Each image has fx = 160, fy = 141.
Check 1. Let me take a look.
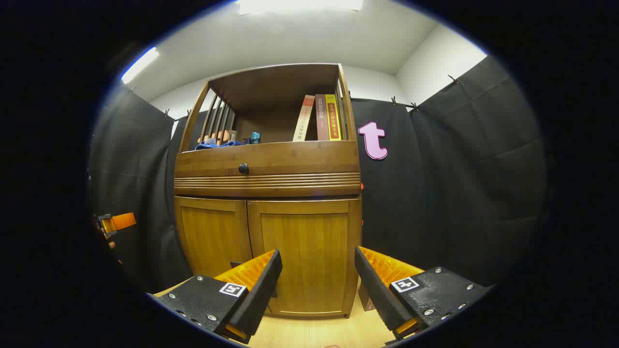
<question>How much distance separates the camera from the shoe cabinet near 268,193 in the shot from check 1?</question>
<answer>Somewhere near 35.0 centimetres.</answer>
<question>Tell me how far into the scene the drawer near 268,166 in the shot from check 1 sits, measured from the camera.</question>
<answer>Looks like 36.3 centimetres.</answer>
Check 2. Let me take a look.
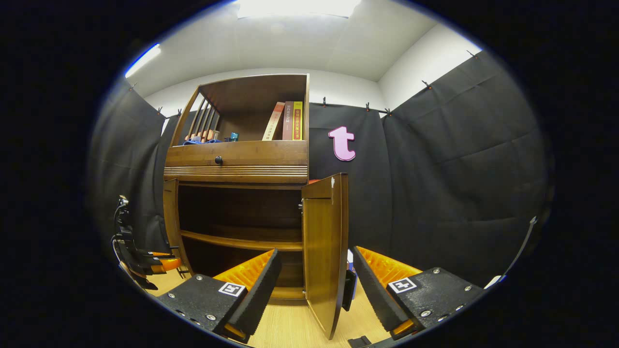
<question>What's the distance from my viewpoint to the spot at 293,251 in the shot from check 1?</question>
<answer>I'd say 33.9 centimetres.</answer>
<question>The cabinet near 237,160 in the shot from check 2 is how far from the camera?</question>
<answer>About 44.7 centimetres from the camera.</answer>
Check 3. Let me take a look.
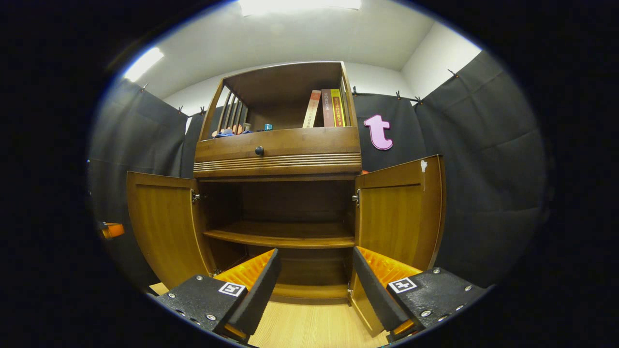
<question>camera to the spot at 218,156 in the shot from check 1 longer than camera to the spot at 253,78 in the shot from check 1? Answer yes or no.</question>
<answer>No</answer>
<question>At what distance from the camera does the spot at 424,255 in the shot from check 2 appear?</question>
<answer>Estimated at 62.8 centimetres.</answer>
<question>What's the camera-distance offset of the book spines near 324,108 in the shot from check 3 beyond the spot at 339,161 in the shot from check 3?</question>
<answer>19.6 centimetres behind.</answer>
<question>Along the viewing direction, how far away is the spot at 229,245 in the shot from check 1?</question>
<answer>Around 33.7 centimetres.</answer>
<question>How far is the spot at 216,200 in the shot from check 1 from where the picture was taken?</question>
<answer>It's roughly 34.4 centimetres from the lens.</answer>
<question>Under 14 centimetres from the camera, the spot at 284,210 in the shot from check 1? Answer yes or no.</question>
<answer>No</answer>
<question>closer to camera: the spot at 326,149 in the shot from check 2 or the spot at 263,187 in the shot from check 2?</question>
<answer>That's the spot at 263,187 in the shot from check 2.</answer>
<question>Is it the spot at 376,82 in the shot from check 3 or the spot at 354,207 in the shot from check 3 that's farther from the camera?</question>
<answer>The spot at 376,82 in the shot from check 3 is farther.</answer>
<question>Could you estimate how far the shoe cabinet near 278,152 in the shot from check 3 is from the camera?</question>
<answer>Roughly 42.6 centimetres from the viewpoint.</answer>
